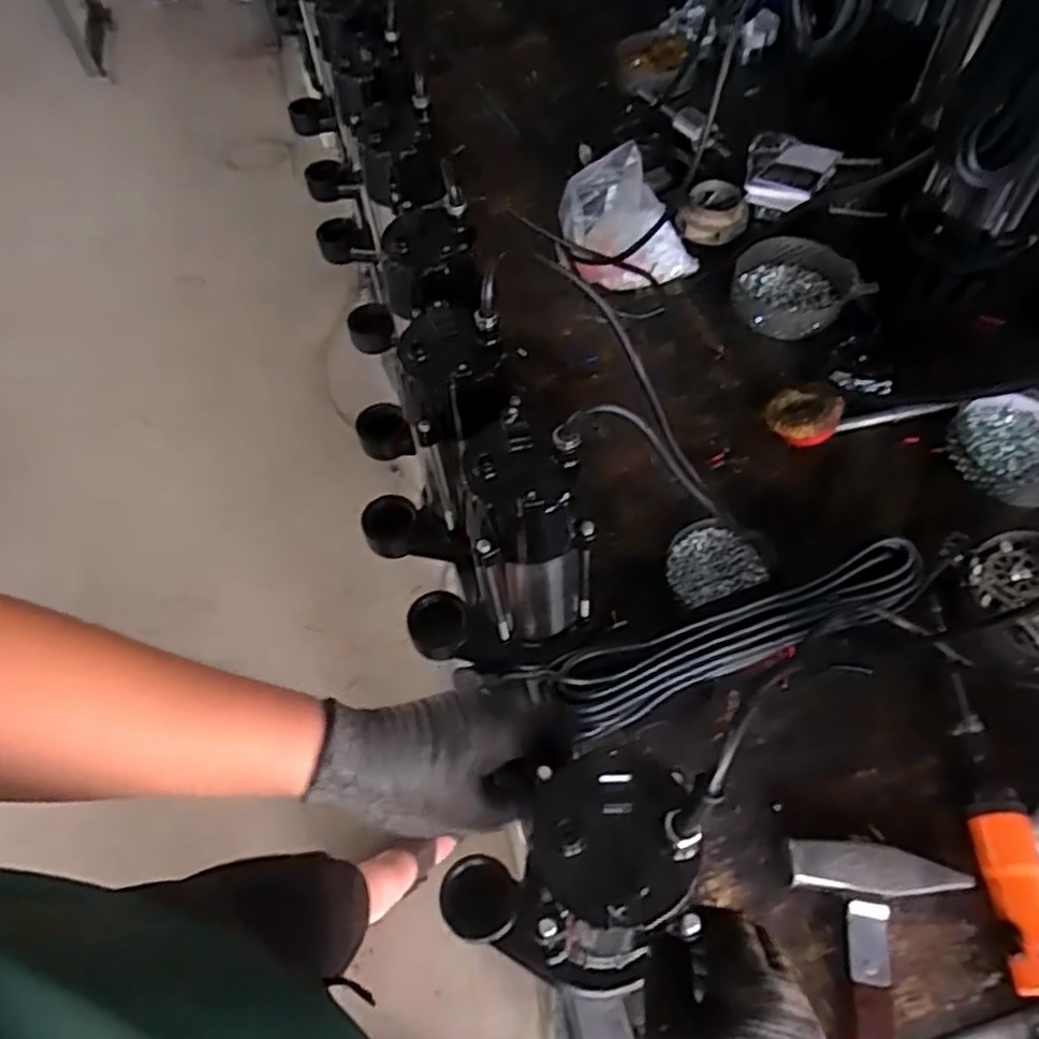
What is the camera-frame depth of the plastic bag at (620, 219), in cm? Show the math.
Edge pixels: (599, 158), (664, 284)
Actual size parallel to the image plane ≈ 17.3 cm
Size in the image = √((664 − 599)² + (284 − 158)²) = 142 px
Focal length ≈ 750 px
Distance from the camera = focal length × actual size / size in the image = 750 × 17.3 / 142 = 91.4 cm
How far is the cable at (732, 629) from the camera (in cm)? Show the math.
Edge pixels: (565, 703), (924, 568)
Actual size parallel to the image plane ≈ 32.5 cm
Size in the image = √((924 − 565)² + (703 − 568)²) = 384 px
Distance from the camera = focal length × actual size / size in the image = 750 × 32.5 / 384 = 63.5 cm
